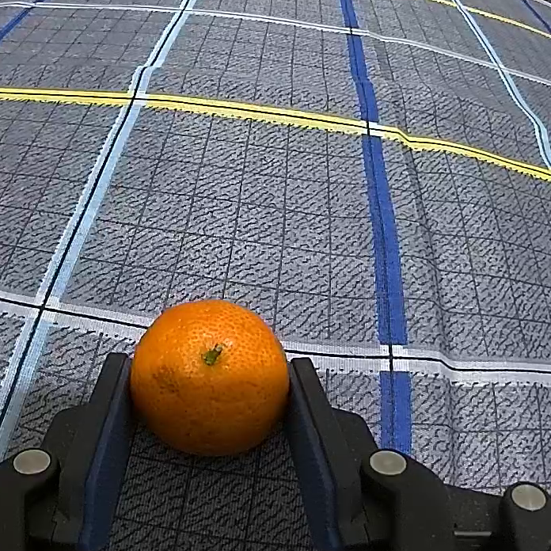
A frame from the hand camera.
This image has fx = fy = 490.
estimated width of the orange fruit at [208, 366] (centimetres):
3.5
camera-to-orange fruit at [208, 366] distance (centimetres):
10.1
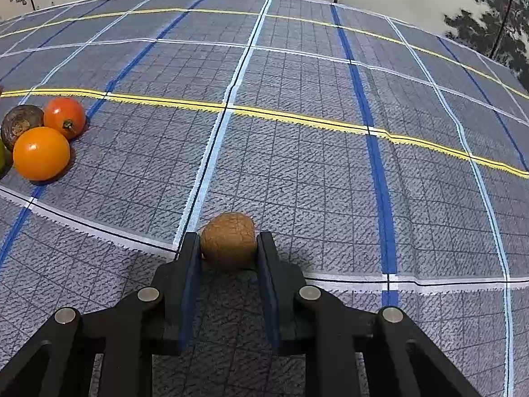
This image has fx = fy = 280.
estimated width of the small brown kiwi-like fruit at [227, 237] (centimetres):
2.2
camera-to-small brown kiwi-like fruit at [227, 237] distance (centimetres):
10.7
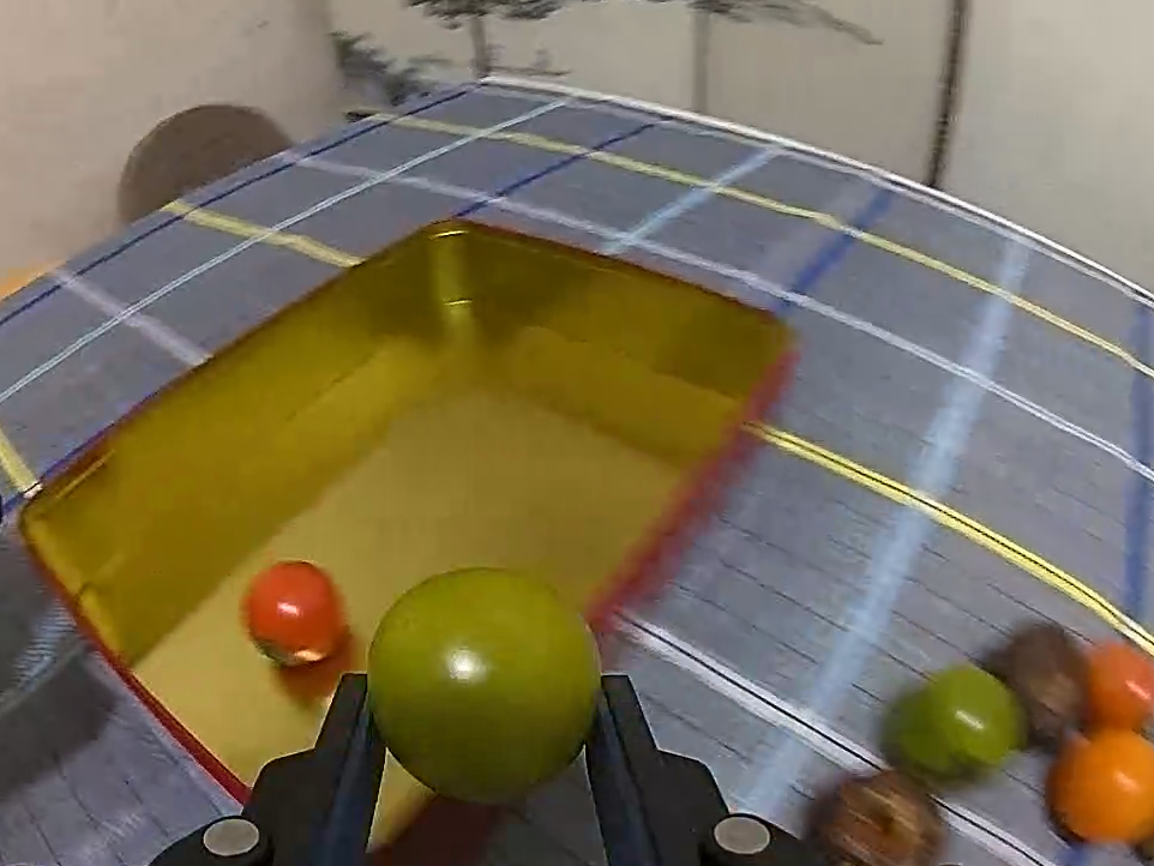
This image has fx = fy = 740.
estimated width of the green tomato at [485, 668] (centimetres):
3.4
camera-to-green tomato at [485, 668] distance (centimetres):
9.9
